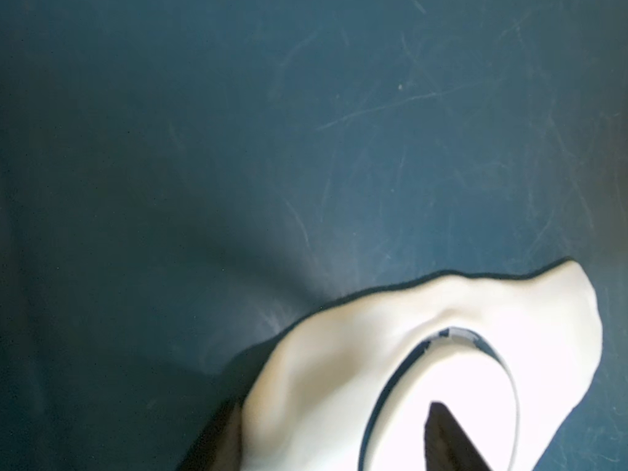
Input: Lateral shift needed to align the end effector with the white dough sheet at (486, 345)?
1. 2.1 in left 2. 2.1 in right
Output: 2. 2.1 in right
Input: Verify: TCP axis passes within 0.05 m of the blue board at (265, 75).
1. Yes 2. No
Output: 2. No
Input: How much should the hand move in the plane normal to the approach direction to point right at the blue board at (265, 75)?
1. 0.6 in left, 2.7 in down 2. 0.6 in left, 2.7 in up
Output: 2. 0.6 in left, 2.7 in up
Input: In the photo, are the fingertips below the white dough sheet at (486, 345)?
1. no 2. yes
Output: 2. yes
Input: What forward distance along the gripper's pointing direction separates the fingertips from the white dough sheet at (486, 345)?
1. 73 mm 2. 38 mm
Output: 2. 38 mm
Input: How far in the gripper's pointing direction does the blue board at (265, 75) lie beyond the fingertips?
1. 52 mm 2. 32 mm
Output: 2. 32 mm
